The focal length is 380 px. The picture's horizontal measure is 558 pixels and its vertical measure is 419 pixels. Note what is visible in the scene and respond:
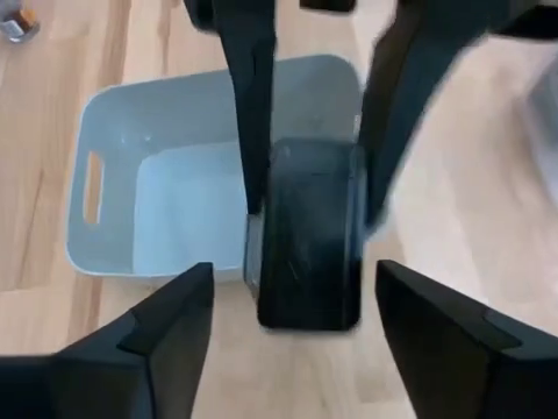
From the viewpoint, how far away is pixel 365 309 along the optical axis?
270mm

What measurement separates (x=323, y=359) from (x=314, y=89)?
0.636 feet

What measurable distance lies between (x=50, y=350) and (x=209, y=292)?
0.250 meters

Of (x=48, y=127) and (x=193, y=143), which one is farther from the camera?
(x=48, y=127)

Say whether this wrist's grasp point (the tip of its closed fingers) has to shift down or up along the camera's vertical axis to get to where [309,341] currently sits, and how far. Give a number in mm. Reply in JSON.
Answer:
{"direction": "down", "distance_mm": 73}

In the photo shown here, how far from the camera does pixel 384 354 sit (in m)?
0.257

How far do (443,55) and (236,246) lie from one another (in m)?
0.216

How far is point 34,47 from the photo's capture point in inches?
15.86

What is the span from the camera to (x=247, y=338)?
267 millimetres

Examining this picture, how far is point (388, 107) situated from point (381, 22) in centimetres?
31.2

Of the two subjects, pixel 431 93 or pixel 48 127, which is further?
pixel 48 127

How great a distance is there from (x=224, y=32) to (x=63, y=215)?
0.281 metres

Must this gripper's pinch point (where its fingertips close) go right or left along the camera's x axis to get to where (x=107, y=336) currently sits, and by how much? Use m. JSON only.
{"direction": "left", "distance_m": 0.034}

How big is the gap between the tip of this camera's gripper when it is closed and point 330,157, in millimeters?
36

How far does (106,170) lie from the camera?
0.272 m

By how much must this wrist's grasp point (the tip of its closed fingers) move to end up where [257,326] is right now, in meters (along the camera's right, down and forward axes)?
(-0.020, 0.065, 0.160)

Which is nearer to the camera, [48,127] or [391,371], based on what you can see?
[391,371]

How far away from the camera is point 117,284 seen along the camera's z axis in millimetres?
289

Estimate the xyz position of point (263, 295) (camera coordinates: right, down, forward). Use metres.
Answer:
(-0.005, 0.024, 0.108)

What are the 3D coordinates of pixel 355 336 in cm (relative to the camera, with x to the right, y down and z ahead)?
(5.2, 8.8, 26.2)

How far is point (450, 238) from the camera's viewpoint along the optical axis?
0.285 metres

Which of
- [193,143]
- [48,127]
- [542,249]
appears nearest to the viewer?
[542,249]

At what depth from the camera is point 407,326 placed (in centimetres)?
8.7

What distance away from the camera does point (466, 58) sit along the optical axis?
34.8 cm

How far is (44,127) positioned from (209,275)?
1.152 ft

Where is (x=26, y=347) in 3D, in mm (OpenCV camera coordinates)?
(-194, 106, 275)

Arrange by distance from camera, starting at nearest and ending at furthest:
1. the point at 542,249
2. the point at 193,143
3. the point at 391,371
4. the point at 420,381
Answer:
the point at 420,381 → the point at 391,371 → the point at 542,249 → the point at 193,143
